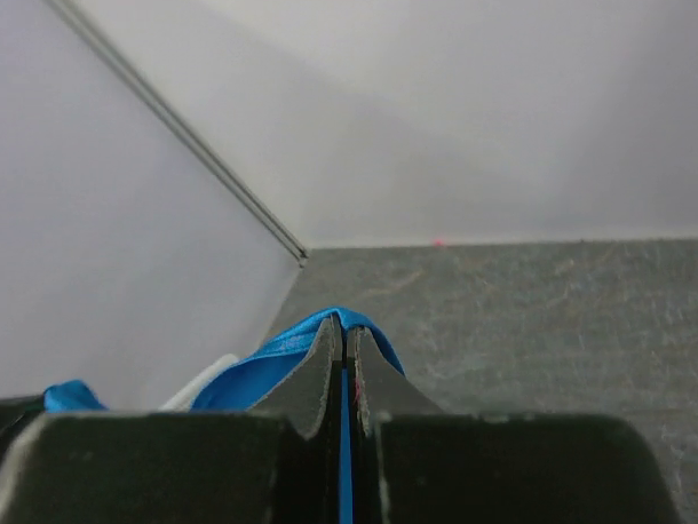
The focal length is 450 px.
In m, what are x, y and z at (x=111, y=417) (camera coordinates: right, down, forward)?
(-0.019, 0.012, 0.035)

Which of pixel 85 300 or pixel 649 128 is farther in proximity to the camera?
pixel 85 300

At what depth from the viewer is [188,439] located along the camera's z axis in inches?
1.31

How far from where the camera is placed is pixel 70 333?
0.794 meters

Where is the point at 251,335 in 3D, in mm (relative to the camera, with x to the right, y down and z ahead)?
(-238, 180, 1091)

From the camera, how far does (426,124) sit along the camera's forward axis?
2.247ft

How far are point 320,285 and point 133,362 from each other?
0.415 metres

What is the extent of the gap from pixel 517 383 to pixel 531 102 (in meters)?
0.390

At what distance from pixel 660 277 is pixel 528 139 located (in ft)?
0.888

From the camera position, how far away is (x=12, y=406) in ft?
1.223

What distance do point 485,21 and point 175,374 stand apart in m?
0.854

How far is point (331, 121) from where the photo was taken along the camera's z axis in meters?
0.765

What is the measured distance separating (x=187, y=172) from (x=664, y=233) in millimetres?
885

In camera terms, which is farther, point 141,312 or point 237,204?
point 237,204

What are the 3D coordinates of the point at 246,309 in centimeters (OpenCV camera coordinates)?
(-24.7, 11.5, 108.2)

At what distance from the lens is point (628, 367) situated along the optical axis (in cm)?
57.3

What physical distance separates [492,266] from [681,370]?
0.323 m

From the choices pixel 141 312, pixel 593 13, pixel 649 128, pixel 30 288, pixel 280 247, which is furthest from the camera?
pixel 280 247

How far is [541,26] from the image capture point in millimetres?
507

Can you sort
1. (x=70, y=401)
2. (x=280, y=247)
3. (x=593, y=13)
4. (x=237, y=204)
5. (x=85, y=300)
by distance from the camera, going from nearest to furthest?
(x=70, y=401), (x=593, y=13), (x=85, y=300), (x=237, y=204), (x=280, y=247)

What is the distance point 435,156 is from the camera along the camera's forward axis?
2.390 ft

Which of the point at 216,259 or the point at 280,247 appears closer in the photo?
the point at 216,259

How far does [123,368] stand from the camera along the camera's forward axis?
2.829ft
